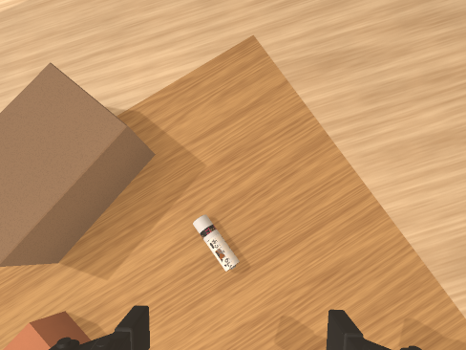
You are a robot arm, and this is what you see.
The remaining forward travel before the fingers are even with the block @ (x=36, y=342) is 2 inches.
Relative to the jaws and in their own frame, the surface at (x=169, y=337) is 2 inches to the left, 2 inches down and 3 inches forward.
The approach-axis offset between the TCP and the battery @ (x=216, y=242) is 3 inches.
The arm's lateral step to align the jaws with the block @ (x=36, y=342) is 6 inches to the left.
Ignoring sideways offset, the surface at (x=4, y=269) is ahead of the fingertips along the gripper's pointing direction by 4 inches.
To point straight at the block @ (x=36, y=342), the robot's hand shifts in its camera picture down.
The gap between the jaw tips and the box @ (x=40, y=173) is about 7 inches.
